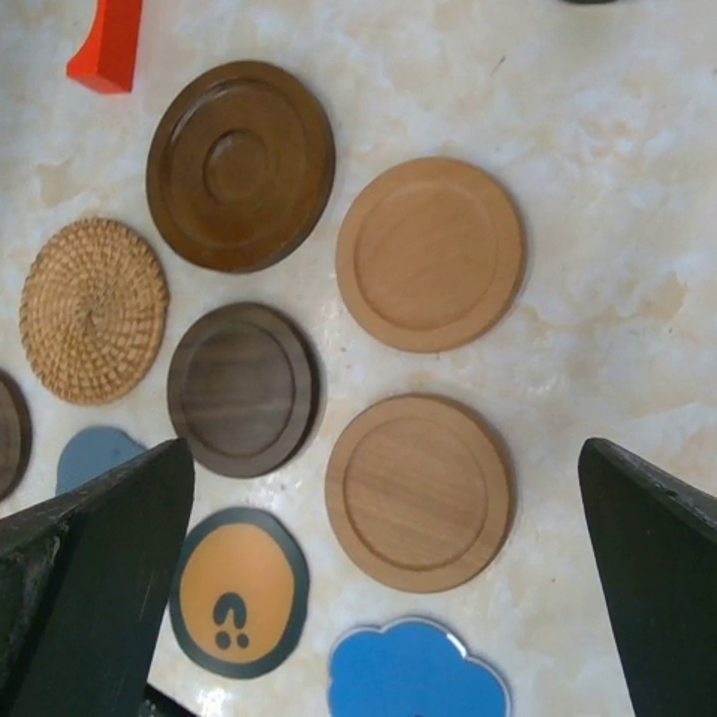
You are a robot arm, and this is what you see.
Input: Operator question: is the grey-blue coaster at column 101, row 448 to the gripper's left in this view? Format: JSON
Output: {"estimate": true}
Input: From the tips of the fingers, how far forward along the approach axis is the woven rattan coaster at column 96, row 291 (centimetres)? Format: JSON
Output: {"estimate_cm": 19}
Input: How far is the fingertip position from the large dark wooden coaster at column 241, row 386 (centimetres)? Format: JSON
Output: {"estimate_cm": 20}
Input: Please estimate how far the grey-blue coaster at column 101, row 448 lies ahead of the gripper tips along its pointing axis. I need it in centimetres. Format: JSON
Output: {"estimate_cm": 12}
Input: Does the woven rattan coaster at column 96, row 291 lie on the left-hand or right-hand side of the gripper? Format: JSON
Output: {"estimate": "left"}
